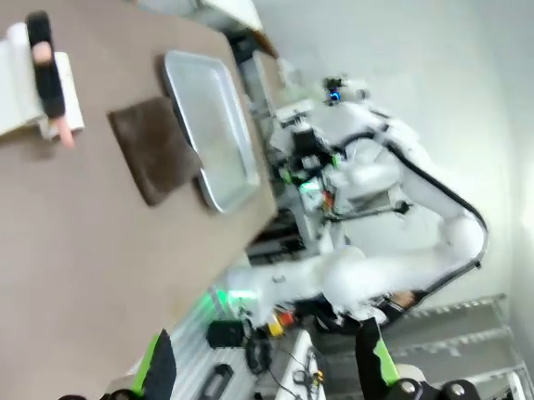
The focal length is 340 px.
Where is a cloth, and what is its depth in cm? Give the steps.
Pixel: (157, 158)
Edge pixels: (134, 104), (176, 190)
Size in the image = √((176 - 134)² + (190 - 104)²) = 96 px
Physical size ≈ 16.2 cm
Depth = focal length · physical size / size in the image = 340 · 16.2 / 96 = 57.4 cm
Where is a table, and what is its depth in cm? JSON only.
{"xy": [32, 259], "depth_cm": 32.6}
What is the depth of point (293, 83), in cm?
238.9
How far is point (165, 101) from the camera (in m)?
0.58
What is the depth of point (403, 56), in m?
2.79
